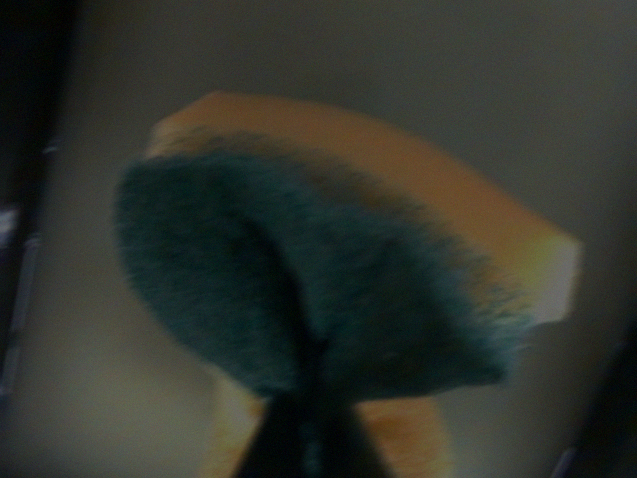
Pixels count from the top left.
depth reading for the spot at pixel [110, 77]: 13.6 cm
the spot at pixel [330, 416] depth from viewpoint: 7.7 cm
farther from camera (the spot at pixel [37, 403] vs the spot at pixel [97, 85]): the spot at pixel [37, 403]
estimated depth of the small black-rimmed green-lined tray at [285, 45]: 13.4 cm
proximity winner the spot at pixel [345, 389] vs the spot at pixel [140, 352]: the spot at pixel [345, 389]
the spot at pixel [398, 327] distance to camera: 8.3 cm
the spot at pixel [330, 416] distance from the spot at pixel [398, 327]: 1.9 cm
